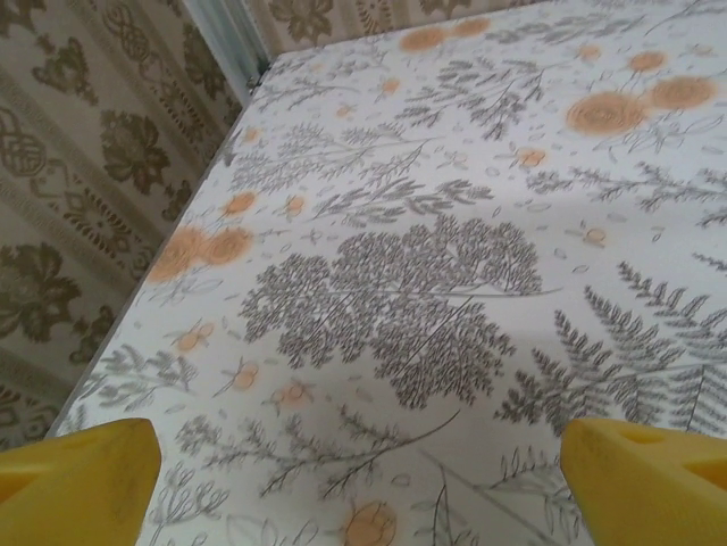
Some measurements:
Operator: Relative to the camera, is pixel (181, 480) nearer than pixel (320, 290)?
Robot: Yes.
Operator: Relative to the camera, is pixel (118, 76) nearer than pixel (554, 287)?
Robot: No.
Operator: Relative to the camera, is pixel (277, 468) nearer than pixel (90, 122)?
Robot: Yes.
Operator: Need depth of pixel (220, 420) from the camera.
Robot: 208 mm.
